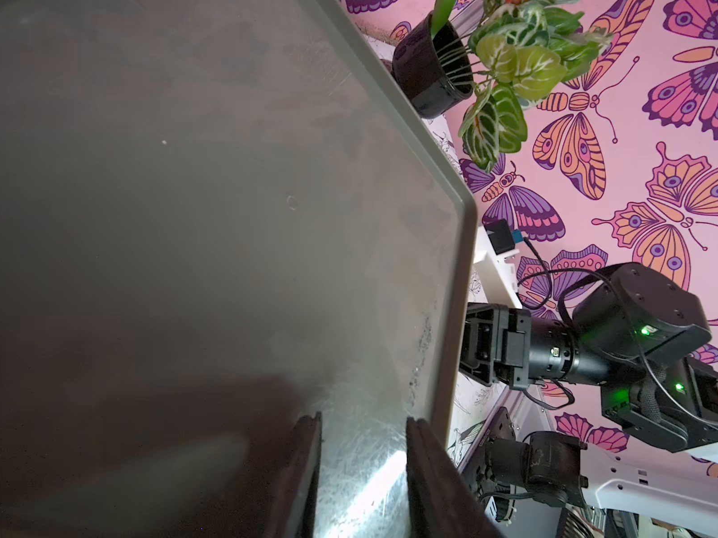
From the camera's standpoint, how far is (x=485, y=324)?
0.25 metres

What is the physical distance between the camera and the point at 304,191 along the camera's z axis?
0.393ft

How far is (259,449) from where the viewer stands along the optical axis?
0.09 metres

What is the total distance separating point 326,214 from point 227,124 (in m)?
0.04

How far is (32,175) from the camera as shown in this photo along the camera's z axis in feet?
0.22

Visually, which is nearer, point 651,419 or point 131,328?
point 131,328

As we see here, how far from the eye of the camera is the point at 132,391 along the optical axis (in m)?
0.07

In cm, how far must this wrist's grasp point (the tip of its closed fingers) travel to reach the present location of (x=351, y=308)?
4.5

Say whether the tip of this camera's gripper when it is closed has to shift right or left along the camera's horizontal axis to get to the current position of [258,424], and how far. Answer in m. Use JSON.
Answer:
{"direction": "left", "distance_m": 0.032}

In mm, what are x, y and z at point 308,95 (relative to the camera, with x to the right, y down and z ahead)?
(-22, -70, 129)

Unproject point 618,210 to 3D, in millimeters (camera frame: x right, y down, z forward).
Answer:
(504, -107, 569)

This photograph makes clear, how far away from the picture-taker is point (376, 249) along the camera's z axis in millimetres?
141

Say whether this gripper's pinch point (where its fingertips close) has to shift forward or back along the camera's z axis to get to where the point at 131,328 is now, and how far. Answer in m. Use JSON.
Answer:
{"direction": "back", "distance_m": 0.021}

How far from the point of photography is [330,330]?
0.384ft

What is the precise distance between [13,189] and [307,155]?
8.4cm

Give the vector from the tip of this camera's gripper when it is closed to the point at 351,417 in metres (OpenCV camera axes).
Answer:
(-0.005, 0.004, 0.021)

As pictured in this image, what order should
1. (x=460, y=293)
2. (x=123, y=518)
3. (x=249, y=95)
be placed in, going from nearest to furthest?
(x=123, y=518)
(x=249, y=95)
(x=460, y=293)

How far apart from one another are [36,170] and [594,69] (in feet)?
2.53

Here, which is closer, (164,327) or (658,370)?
(164,327)

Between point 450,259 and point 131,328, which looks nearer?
point 131,328

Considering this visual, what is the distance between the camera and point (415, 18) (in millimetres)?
598

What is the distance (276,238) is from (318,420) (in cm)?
5.9

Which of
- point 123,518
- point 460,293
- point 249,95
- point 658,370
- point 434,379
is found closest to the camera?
point 123,518

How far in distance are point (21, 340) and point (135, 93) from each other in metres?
0.06

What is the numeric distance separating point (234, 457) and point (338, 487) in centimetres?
4.2

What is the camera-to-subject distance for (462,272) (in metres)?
0.18

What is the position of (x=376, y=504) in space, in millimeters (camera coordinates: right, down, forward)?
(7, 84, 116)
